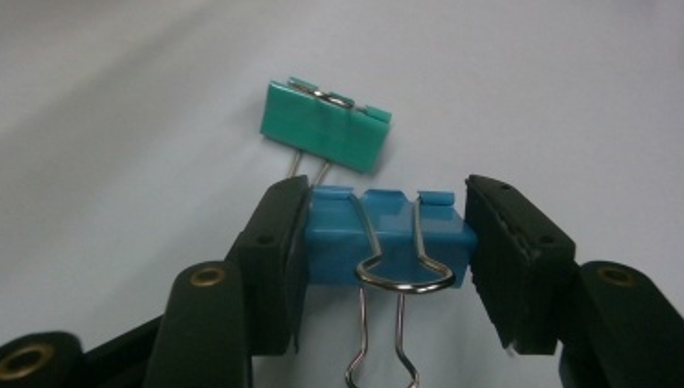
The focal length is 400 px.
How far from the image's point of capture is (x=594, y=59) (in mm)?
203

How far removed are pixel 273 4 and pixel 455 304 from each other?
146 mm

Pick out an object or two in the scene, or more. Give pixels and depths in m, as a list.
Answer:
- blue binder clip (337, 254): 0.089 m
- green binder clip (322, 129): 0.134 m

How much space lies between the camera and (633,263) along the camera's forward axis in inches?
5.77

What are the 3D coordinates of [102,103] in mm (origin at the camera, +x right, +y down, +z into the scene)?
(-82, -31, 137)

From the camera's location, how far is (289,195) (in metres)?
0.089

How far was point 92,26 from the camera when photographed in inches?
5.99

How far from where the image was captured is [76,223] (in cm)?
11.7

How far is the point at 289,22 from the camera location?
17.3 centimetres

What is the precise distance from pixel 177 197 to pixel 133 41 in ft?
0.233

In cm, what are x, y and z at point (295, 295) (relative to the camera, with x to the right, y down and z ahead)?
(-0.9, 2.0, 7.9)

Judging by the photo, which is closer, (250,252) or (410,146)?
(250,252)

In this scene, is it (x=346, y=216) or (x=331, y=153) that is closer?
(x=346, y=216)

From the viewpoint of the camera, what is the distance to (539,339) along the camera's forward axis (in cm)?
7.3

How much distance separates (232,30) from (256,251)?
0.417 ft

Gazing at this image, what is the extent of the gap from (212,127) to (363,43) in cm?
7.8

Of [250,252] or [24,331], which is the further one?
[24,331]

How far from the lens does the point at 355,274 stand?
3.34 inches
